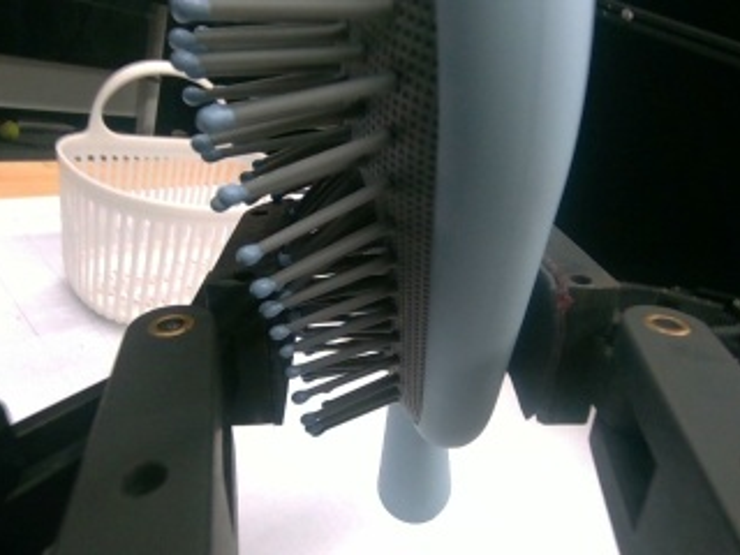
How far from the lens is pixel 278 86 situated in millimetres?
76

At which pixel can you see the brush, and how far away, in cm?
[498, 209], 6.4 cm

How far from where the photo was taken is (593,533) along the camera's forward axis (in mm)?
308

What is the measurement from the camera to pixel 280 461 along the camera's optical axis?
270mm

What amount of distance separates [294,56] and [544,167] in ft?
0.124

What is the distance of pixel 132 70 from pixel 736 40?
3.641 ft

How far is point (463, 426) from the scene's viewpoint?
92 millimetres

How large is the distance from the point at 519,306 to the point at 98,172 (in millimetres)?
308

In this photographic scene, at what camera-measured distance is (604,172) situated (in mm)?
1132

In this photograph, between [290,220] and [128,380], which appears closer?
[128,380]

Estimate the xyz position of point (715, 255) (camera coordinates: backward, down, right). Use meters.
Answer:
(-1.014, -0.044, 0.700)

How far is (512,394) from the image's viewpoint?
0.400m

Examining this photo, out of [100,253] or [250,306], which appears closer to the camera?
[250,306]

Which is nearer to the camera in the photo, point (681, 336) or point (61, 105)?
point (681, 336)

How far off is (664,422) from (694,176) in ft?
3.808

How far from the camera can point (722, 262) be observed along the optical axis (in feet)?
3.308

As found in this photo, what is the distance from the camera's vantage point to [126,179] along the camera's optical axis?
0.326 meters

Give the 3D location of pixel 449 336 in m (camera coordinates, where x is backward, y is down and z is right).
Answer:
(-0.078, 0.009, 0.012)
